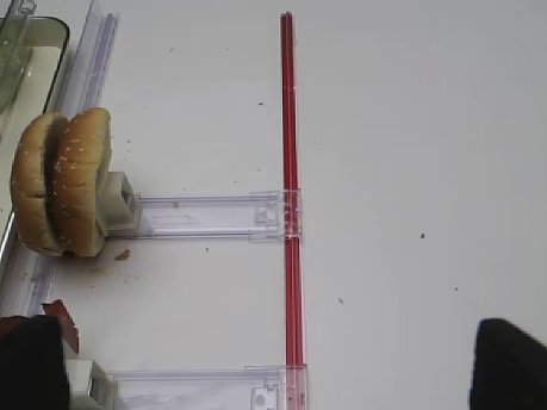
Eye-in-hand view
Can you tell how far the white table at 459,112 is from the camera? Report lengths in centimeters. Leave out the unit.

46.2

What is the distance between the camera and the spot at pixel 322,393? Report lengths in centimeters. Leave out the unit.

33.4

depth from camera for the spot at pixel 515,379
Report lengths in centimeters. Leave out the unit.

10.1

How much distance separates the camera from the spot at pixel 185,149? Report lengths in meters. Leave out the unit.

0.446

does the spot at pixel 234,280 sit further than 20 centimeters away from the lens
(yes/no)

yes

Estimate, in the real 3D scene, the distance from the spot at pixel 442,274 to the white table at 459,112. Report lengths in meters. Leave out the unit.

0.150

